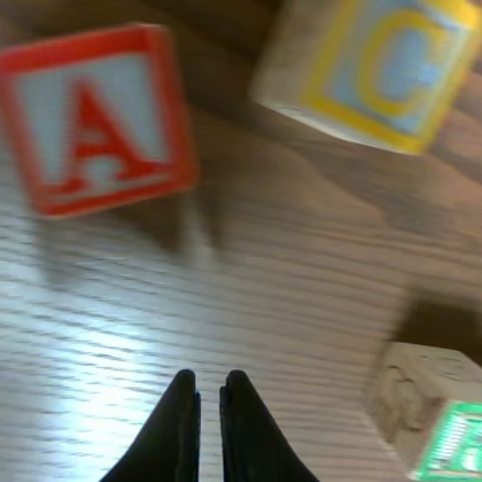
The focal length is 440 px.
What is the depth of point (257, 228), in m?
0.12
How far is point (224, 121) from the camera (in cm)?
10.9
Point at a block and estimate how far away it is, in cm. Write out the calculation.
Location: (86, 87)
Edge pixels: (75, 35), (113, 206)
Span in the image = √((113 − 75)² + (206 − 35)²) = 175 px
Real span ≈ 2.9 cm
Depth = focal length × real span / span in the image = 440 × 2.9 / 175 = 7.3 cm
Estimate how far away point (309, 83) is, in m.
0.08
